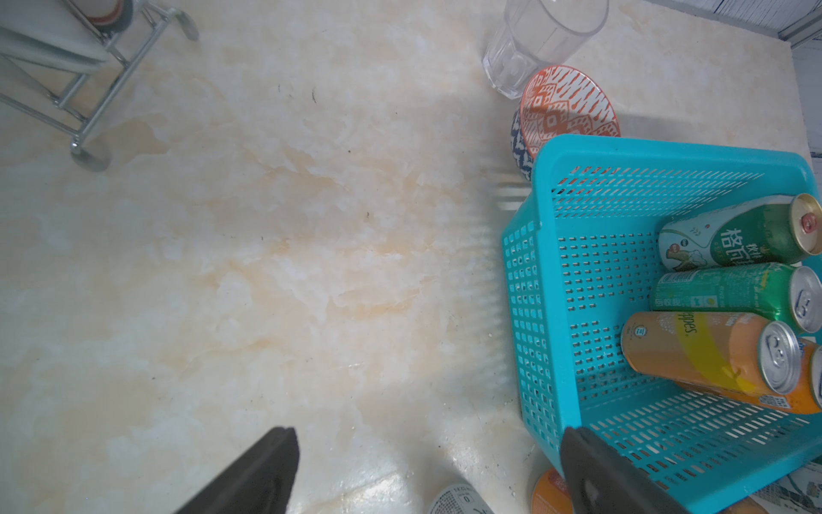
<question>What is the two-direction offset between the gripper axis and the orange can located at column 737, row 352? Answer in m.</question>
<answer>right by 0.249 m, down by 0.067 m</answer>
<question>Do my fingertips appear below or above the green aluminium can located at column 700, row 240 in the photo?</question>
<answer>below</answer>
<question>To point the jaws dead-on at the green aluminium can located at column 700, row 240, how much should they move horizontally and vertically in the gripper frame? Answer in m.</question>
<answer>right by 0.298 m, down by 0.023 m</answer>
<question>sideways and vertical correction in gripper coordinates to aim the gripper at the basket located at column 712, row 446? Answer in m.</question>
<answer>right by 0.261 m, down by 0.159 m</answer>
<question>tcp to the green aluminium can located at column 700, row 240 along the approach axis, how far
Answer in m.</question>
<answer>0.223 m</answer>
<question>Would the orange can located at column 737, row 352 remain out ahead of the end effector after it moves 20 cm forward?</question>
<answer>no</answer>
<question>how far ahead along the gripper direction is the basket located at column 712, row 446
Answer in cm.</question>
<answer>9.8 cm</answer>
